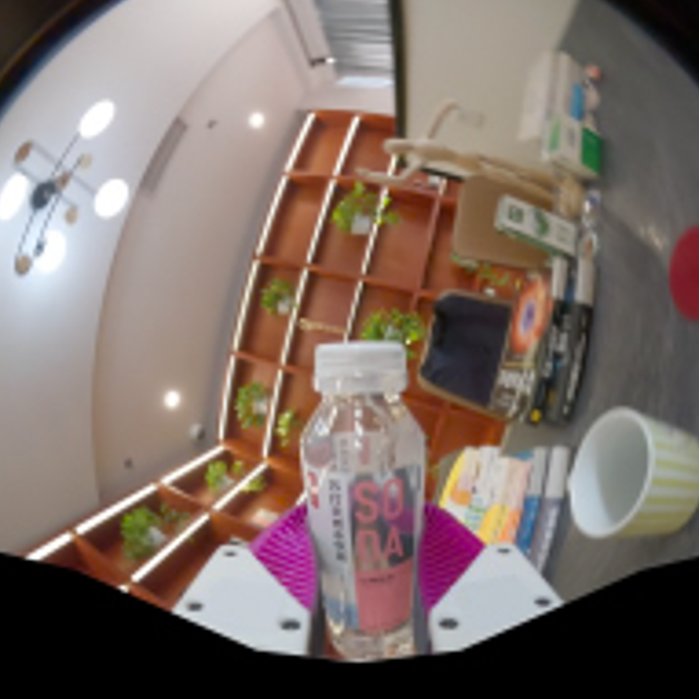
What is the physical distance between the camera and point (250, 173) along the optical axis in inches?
86.38

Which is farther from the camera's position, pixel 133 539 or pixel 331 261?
pixel 331 261

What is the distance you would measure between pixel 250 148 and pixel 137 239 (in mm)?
1224

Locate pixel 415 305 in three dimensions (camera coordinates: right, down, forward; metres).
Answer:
(0.495, -0.337, 2.375)

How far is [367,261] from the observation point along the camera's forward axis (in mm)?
2426

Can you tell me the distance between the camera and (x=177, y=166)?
1483mm

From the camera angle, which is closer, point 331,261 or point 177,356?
point 177,356

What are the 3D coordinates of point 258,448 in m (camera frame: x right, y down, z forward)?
(-0.809, 0.853, 2.630)

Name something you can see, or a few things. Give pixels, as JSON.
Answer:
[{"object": "clear plastic water bottle", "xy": [360, 514]}, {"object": "white cap", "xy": [349, 360]}, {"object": "white cup", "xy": [631, 473]}]

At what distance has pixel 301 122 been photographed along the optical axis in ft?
8.269

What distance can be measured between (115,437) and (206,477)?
981 millimetres

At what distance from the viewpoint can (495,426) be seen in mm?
2257

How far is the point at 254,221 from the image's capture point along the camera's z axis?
2.485m

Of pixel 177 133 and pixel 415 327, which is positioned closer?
pixel 177 133

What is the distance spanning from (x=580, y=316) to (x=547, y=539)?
0.268 m

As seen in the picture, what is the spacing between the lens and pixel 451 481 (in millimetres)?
399

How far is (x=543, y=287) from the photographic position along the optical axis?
39.7 centimetres

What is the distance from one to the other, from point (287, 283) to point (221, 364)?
2.881 feet
